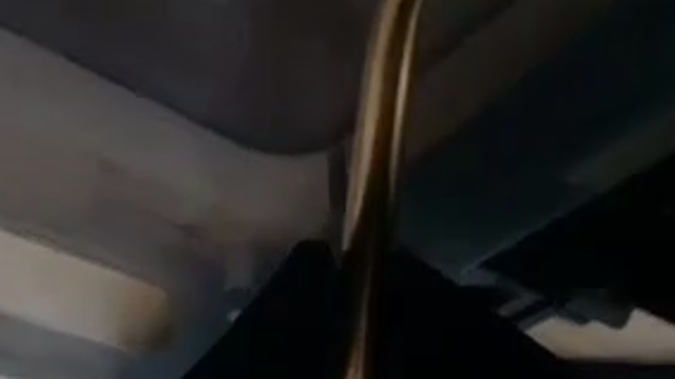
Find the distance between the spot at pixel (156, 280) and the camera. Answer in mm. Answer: 286 mm.
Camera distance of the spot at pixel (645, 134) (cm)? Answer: 20.5 cm.
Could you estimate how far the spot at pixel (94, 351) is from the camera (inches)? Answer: 13.0 in.
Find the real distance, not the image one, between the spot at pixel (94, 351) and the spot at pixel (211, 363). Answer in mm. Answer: 283 mm.
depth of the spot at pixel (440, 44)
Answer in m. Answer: 0.200 m.
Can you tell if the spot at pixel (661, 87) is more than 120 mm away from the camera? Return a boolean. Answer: True
